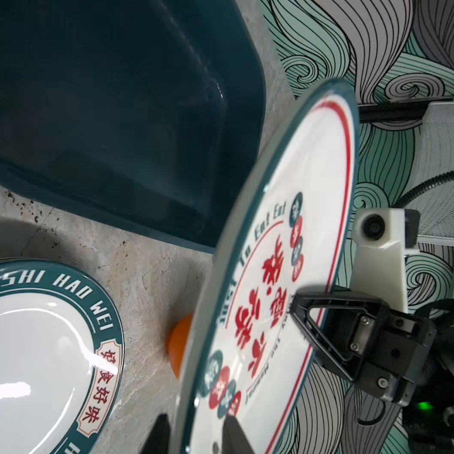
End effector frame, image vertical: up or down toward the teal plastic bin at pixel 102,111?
Up, in the camera frame.
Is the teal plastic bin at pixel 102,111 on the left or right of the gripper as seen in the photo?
left
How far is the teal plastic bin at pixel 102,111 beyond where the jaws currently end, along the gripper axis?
Roughly 23.5 cm.
